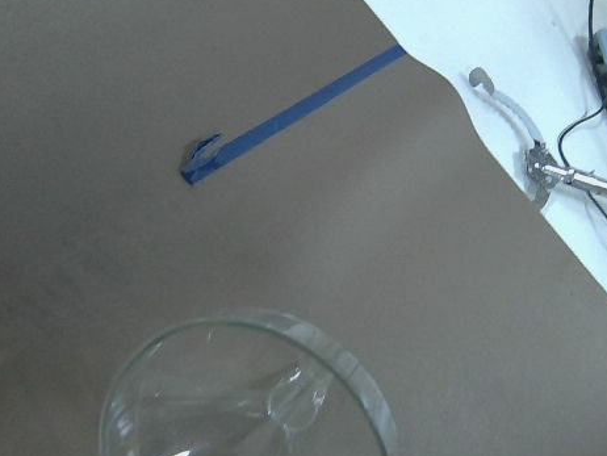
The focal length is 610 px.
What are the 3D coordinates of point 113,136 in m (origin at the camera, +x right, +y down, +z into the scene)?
(-0.096, -0.046, 0.312)

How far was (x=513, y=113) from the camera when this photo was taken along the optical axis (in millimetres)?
674

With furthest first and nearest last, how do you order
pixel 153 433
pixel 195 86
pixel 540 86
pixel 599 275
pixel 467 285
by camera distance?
1. pixel 540 86
2. pixel 599 275
3. pixel 467 285
4. pixel 195 86
5. pixel 153 433

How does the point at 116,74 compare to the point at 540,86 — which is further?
the point at 540,86

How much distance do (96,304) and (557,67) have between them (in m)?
0.685

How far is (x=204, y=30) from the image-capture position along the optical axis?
14.74 inches

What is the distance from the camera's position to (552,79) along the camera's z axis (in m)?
0.748

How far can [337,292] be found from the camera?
0.334 meters

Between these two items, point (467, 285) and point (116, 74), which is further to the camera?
point (467, 285)

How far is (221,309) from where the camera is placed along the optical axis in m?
0.297

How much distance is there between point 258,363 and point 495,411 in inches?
5.94

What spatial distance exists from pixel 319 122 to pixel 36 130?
16.7cm

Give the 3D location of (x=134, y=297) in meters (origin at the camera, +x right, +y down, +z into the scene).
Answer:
(-0.077, 0.032, 0.279)

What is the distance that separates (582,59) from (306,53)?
1.809ft

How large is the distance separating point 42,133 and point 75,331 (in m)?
0.099

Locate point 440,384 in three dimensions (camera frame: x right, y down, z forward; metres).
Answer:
(0.077, 0.088, 0.340)

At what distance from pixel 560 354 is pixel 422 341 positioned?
0.370 feet

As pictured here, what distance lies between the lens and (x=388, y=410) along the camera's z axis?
0.310 metres

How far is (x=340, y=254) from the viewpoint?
0.347m

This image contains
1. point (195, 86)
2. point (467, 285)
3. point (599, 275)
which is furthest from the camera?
point (599, 275)

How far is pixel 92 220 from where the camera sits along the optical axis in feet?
0.940

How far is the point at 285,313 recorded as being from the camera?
0.313 metres

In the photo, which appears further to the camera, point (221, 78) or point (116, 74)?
point (221, 78)
